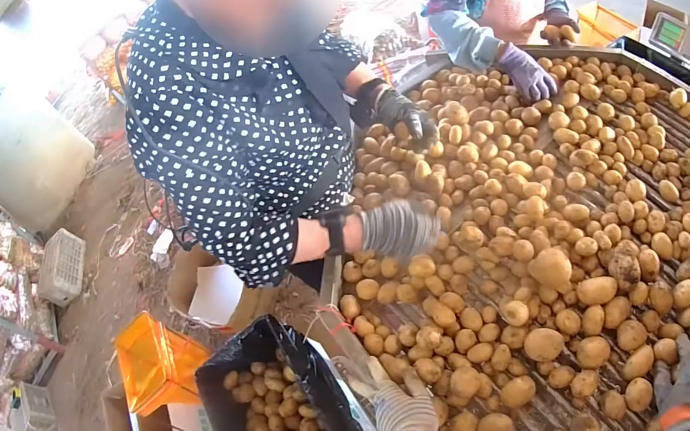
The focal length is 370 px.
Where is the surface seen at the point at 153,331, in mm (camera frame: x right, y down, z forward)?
(-628, 353, 1020)

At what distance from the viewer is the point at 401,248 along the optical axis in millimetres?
551

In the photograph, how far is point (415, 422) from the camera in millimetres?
433

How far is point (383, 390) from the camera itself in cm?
49.3

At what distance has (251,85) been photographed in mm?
439

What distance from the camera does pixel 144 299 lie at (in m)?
1.954

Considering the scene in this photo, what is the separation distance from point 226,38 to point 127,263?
2.378 metres

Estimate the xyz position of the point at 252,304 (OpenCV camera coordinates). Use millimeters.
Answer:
(-388, 361, 1451)

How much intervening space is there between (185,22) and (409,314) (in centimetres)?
59.4

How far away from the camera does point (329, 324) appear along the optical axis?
0.623 meters

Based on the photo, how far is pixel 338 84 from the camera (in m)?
0.528

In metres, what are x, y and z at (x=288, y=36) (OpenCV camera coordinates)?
(-0.081, -0.237, 0.440)

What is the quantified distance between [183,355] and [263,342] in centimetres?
66.4

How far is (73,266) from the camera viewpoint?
235.5 centimetres

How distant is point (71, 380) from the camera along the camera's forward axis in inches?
77.89

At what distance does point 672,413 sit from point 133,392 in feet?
4.429
